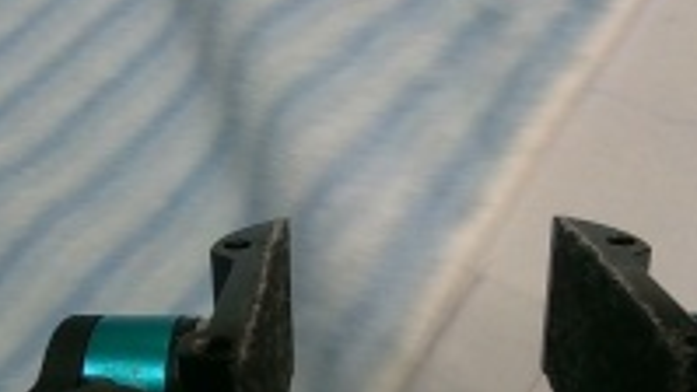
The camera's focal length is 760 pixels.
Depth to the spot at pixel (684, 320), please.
7.4 cm
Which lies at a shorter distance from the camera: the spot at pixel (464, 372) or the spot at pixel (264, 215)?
the spot at pixel (464, 372)
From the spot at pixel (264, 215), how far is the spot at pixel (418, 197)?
3.3 cm
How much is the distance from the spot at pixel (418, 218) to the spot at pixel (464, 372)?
3.6 cm
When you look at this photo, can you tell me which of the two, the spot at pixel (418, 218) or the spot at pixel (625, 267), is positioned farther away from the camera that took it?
the spot at pixel (418, 218)
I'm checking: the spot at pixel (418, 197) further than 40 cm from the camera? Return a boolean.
false
